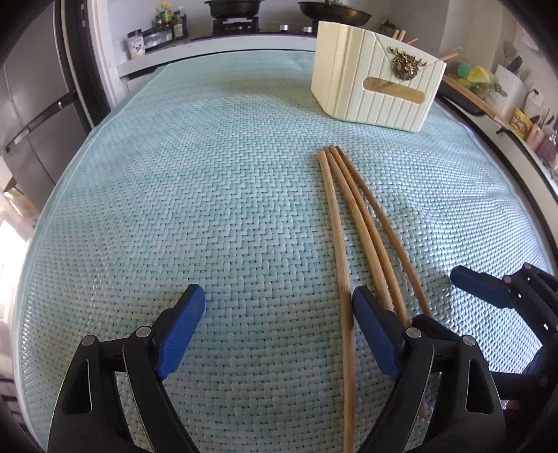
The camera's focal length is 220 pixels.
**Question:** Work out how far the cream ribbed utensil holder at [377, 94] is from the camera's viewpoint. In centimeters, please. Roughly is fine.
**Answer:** 20

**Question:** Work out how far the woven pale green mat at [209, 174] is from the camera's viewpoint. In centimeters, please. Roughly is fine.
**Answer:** 17

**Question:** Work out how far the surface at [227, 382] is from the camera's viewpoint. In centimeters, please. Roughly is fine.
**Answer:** 9

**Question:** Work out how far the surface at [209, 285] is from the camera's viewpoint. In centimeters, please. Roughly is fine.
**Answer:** 12

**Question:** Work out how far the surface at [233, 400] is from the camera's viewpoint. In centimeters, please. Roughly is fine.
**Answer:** 8

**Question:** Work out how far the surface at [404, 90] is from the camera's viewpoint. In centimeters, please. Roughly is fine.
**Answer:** 19

